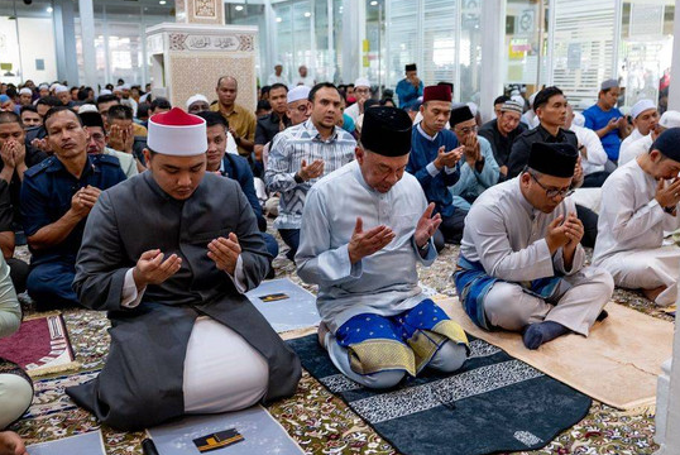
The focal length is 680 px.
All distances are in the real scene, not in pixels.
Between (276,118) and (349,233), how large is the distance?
347 cm

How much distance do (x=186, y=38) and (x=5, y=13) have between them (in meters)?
9.70

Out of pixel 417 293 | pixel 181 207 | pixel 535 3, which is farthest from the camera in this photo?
pixel 535 3

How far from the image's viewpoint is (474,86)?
9707mm

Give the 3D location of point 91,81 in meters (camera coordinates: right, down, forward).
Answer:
(-4.76, -2.80, 12.98)

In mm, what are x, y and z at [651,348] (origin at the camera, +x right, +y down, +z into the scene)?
(1301, 503, 2884)

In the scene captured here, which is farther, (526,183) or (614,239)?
(614,239)

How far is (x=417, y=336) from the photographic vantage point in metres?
2.65

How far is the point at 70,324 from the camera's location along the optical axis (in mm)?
3294

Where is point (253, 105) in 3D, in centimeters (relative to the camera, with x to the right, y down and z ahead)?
(-103, -144, 805)

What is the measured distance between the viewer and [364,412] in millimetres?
2345

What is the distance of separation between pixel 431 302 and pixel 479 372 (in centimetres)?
33

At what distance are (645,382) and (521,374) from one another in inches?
17.5

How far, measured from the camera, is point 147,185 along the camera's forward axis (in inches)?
93.7

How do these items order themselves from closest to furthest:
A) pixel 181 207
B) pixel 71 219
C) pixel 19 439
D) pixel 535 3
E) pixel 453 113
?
pixel 19 439 < pixel 181 207 < pixel 71 219 < pixel 453 113 < pixel 535 3

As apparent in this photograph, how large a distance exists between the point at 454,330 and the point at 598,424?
1.94ft

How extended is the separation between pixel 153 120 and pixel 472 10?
808 centimetres

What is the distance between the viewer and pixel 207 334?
2.39 meters

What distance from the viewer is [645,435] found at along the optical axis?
219 centimetres

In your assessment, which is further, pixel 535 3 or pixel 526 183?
pixel 535 3

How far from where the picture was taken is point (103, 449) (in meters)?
2.13

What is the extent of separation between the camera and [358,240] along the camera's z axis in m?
2.41

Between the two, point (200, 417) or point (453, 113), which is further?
point (453, 113)
